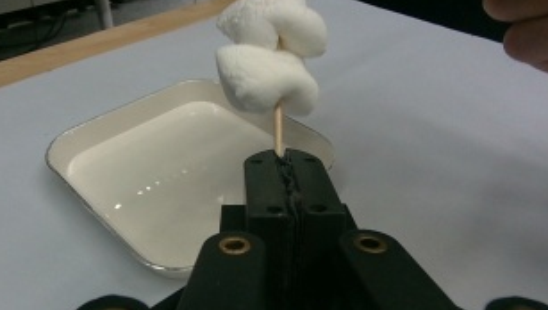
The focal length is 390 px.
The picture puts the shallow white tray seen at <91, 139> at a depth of 0.269 metres.
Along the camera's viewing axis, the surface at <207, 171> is 0.262 metres out.
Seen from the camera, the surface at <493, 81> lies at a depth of 0.399 metres.
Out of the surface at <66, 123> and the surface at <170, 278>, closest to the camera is the surface at <170, 278>.
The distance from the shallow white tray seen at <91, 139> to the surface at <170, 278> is 0.129 metres.
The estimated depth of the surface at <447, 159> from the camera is 0.297 metres.
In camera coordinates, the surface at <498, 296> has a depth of 0.210 metres.
